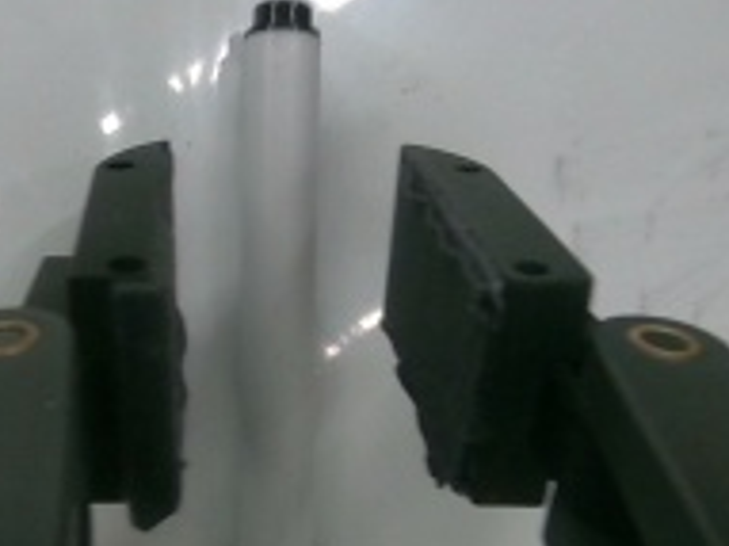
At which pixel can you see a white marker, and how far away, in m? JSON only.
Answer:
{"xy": [276, 334], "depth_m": 0.108}

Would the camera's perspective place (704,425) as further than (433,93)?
No

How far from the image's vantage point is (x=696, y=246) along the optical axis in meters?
0.149

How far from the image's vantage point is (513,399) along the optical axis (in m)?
0.083

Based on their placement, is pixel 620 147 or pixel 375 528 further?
pixel 620 147

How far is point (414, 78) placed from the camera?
130mm

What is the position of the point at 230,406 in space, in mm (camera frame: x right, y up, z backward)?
(-19, -19, -114)

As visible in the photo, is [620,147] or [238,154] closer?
[238,154]

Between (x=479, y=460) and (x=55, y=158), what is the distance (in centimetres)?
6.6

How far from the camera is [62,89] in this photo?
0.108 metres

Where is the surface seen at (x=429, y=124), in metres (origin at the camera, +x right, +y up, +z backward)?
(0.009, 0.023, -0.130)

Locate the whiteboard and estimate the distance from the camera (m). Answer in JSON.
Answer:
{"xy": [685, 9], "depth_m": 0.152}

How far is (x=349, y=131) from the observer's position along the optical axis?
4.92 inches

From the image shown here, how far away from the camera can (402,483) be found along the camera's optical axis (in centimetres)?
12.5

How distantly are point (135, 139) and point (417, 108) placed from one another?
0.044m

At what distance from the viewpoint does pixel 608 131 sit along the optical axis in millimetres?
144

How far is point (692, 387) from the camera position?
75mm

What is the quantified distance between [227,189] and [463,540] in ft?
0.209

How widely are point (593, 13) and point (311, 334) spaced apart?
0.075 metres
